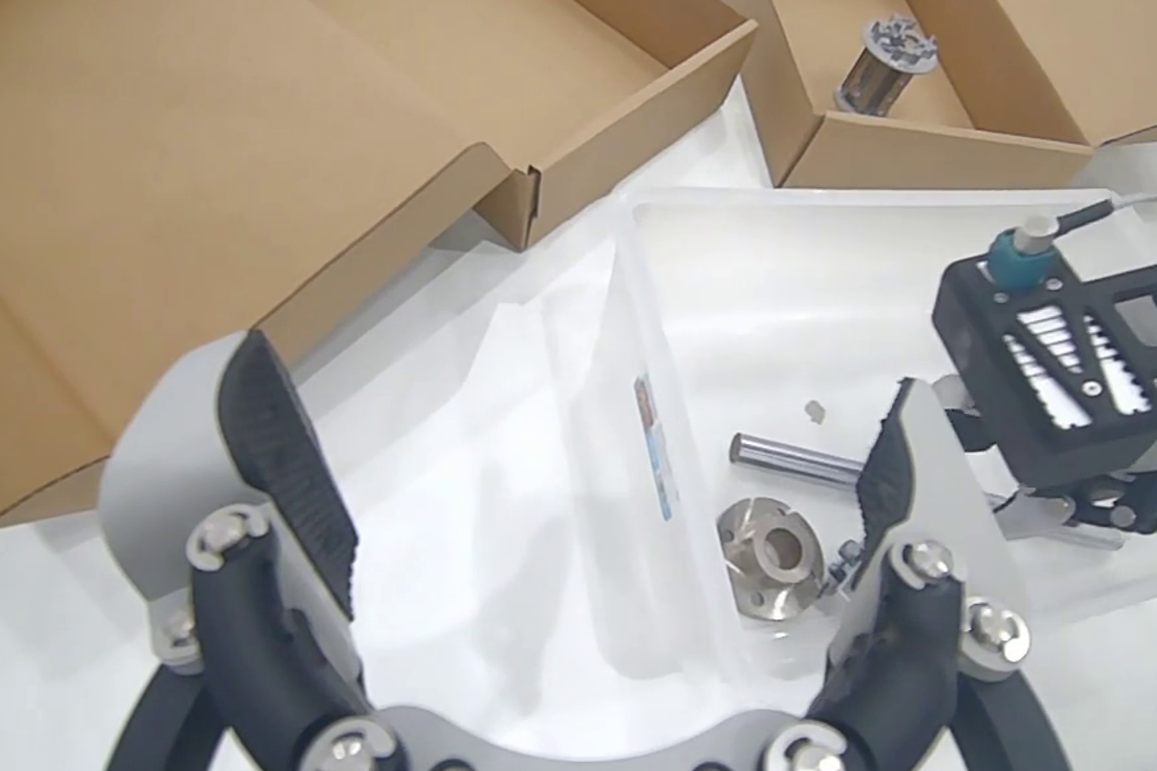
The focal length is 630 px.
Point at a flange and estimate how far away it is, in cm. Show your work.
Pixel: (770, 552)
Edges: (758, 498), (790, 621)
Span in the image = √((790 - 758)² + (621 - 498)²) = 127 px
Physical span ≈ 5.6 cm
Depth = focal length · physical span / span in the image = 630 · 5.6 / 127 = 27.8 cm
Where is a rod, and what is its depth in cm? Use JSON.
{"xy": [787, 452], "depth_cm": 31.7}
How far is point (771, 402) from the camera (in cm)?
34.3
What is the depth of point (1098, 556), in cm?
32.7
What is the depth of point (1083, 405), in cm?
15.9
